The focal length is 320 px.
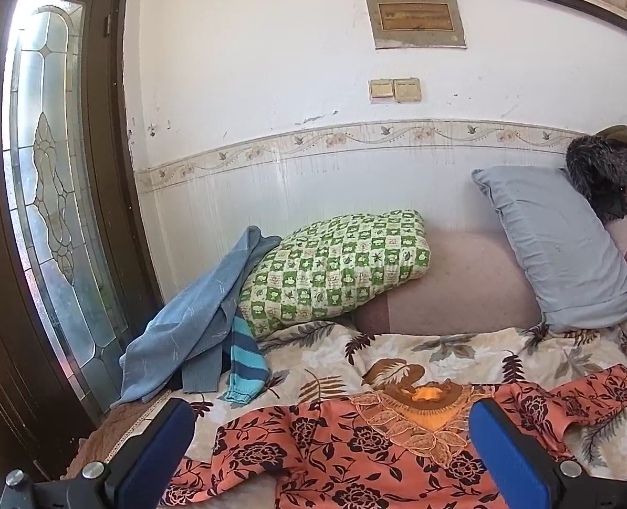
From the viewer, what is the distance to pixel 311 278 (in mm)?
813

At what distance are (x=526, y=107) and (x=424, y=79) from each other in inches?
14.75

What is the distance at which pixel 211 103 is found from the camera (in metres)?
1.16

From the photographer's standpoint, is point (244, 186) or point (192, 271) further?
point (192, 271)

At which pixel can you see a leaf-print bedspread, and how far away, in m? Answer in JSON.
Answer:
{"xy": [437, 351], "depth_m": 0.698}

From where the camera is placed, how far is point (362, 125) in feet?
3.44

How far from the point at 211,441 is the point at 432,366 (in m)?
0.49

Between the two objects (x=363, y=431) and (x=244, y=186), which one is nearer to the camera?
(x=363, y=431)

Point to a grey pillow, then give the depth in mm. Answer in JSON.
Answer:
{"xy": [557, 245], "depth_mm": 661}

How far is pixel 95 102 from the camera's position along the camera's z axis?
954 millimetres

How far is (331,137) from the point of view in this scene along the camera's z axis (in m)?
1.08

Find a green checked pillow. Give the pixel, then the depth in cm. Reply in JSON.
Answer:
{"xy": [337, 266], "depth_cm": 81.2}

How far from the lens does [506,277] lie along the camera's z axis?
0.76 meters

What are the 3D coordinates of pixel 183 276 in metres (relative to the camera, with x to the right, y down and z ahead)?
(-0.603, 0.085, 1.412)

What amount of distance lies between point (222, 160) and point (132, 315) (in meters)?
0.71

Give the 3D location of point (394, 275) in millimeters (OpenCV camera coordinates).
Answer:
(200, 51, 785)

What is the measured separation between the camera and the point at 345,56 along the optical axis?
0.99 m

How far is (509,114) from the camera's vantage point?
89.4 centimetres

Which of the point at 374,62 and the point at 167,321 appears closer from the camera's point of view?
the point at 167,321

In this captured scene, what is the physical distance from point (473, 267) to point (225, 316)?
667 millimetres
